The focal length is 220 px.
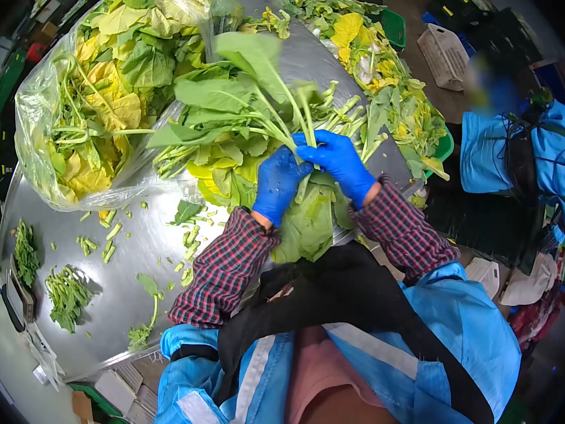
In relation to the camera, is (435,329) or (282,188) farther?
(282,188)

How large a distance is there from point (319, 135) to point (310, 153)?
40 millimetres

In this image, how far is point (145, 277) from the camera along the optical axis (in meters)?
0.52

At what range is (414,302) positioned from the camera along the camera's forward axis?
0.721 feet

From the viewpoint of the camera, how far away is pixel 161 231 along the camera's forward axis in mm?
522

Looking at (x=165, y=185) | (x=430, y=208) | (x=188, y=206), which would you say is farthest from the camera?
(x=430, y=208)

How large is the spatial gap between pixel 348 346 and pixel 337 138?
276 mm

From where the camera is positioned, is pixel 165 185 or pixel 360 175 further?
pixel 165 185

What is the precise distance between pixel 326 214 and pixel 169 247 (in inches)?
16.31

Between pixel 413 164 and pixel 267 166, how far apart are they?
493 mm

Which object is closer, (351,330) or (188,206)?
(351,330)

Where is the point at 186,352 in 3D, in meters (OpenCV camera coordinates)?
(-0.123, 0.179, 0.216)

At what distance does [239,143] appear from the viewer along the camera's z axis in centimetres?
40.3

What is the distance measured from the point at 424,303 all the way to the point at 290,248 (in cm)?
30.1

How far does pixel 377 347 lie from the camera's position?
0.457 feet

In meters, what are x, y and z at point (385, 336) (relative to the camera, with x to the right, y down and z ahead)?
(0.098, 0.116, 0.164)

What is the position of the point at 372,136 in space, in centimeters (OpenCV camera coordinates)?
(22.0, -18.7, 47.8)

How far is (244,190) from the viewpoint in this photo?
0.45 metres

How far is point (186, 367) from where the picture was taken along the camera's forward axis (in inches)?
7.33

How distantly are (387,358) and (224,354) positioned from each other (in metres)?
0.17

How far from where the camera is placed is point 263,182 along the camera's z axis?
32.3cm

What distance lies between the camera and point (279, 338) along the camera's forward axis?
18.2 centimetres

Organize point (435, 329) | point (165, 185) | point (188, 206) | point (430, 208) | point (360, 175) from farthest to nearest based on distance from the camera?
point (430, 208) > point (188, 206) > point (165, 185) > point (360, 175) > point (435, 329)
